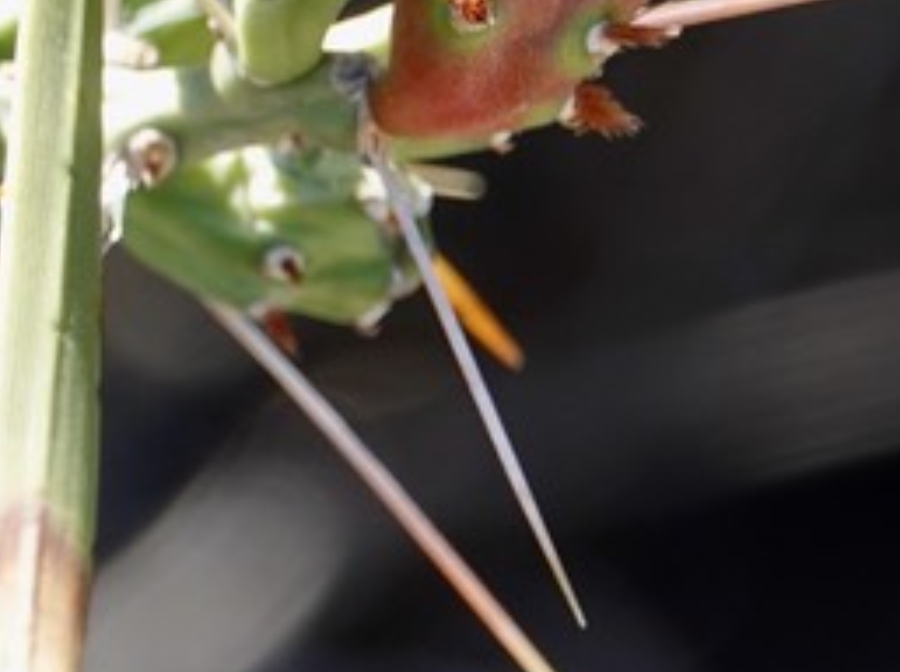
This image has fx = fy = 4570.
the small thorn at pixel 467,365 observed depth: 229 mm
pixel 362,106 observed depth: 227 mm
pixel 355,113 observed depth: 228 mm
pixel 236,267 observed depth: 246 mm
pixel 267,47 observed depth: 227 mm
